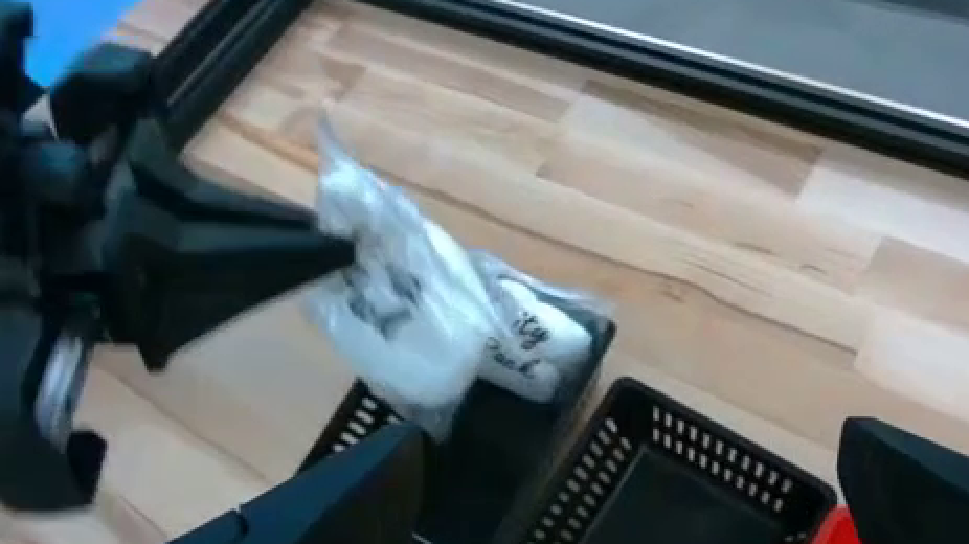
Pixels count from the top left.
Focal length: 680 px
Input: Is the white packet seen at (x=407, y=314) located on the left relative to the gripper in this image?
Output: yes
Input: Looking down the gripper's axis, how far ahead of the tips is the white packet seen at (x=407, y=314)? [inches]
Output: approx. 5.9 inches
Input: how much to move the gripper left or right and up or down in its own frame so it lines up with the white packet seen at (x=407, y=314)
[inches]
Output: left 3.1 inches, down 1.0 inches
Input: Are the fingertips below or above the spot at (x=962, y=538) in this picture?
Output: above
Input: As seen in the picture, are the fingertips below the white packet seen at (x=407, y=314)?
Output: yes
